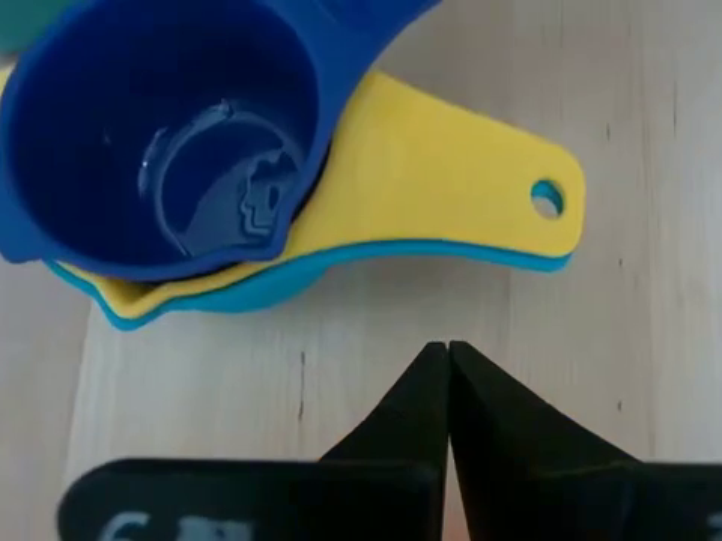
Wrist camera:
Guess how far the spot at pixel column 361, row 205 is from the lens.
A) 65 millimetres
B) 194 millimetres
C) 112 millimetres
C

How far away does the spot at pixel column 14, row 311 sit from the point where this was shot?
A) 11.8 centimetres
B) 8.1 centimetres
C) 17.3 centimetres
C

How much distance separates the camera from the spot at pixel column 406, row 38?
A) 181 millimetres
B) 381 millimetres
A

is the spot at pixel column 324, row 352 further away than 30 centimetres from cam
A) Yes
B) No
B

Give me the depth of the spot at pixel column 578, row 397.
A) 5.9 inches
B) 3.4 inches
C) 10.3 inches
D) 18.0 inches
A

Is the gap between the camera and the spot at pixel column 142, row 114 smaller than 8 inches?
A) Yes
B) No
A

